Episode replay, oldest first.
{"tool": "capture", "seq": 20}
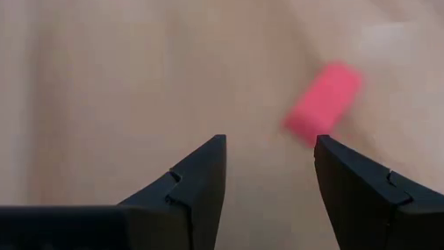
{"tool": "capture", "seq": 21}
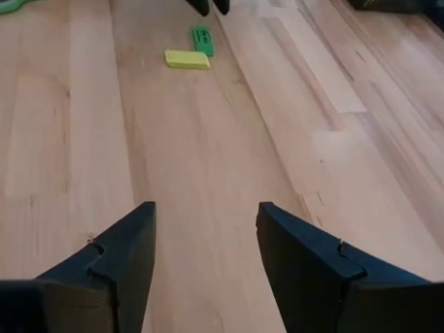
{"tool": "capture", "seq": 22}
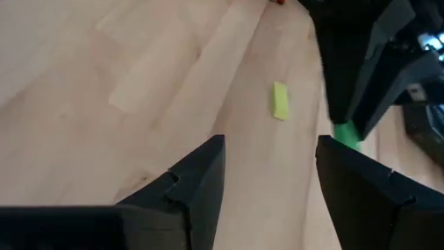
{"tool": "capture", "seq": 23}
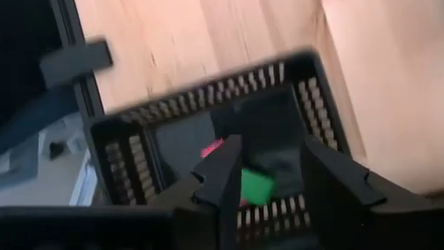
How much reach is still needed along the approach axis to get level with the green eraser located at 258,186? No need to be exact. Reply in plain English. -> About 8 cm along the axis.
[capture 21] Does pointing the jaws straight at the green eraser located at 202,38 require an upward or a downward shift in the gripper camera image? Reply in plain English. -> It has to go up to point at the green eraser located at 202,38.
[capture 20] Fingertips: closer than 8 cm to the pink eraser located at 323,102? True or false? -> true
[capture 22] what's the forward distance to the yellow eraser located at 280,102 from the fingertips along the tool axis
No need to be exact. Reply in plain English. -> Looks like 24 cm.
